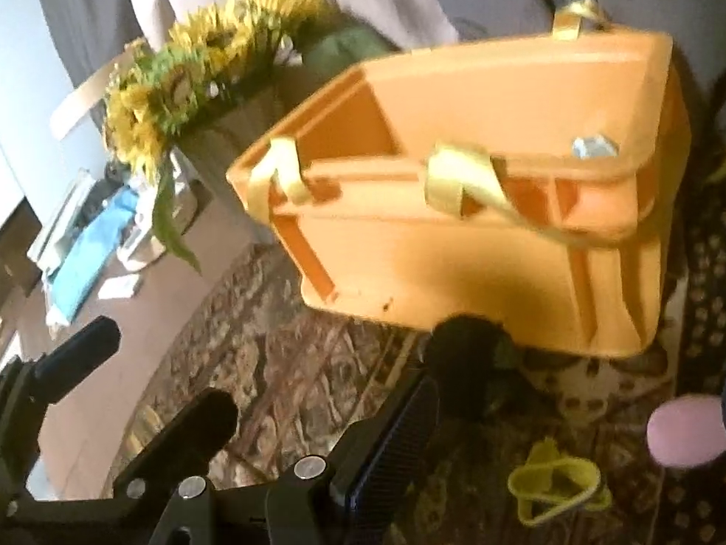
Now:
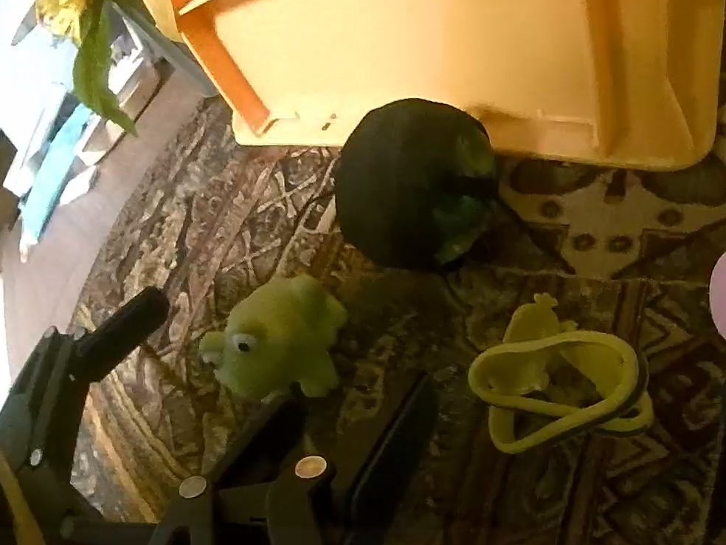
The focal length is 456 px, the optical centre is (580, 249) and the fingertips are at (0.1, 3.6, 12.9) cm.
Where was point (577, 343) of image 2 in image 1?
[570, 465]
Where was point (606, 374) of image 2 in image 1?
[585, 479]
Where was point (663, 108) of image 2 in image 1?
[620, 319]
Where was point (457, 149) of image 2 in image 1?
[496, 351]
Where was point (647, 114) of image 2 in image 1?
[610, 324]
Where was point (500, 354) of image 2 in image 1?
[525, 470]
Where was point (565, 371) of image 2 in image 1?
[562, 479]
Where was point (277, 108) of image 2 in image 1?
[341, 283]
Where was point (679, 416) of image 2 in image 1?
[632, 504]
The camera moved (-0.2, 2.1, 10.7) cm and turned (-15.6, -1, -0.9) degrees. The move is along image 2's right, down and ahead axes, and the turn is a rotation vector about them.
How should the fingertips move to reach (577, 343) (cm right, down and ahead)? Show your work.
Same point in image 1: (570, 465)
Lens distortion: too large to triangulate
Depth ≈ 11.8 cm
Right of the camera = (x - centre x) · depth / focal length = (577 - 580) · 11.8 / 456 = -0.1 cm
Down from the camera = (y - centre y) · depth / focal length = (343 - 249) · 11.8 / 456 = 2.4 cm
From the fingertips = (right, down, depth) - fingertips = (-0.1, 2.4, 11.8) - (0.1, 3.6, 12.9) = (-0.2, -1.2, -1.1) cm
If I closed now, would that point be between the fingertips? maybe
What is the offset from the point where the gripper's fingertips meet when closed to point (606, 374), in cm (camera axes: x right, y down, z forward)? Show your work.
Same point in image 1: (585, 479)
Lens distortion: too large to triangulate
Depth ≈ 12.7 cm
Right of the camera = (x - centre x) · depth / focal length = (606 - 580) · 12.7 / 456 = 0.7 cm
Down from the camera = (y - centre y) · depth / focal length = (374 - 249) · 12.7 / 456 = 3.5 cm
From the fingertips = (right, down, depth) - fingertips = (0.7, 3.5, 12.7) - (0.1, 3.6, 12.9) = (0.6, -0.1, -0.2) cm
If I closed now, would that point be between the fingertips? yes
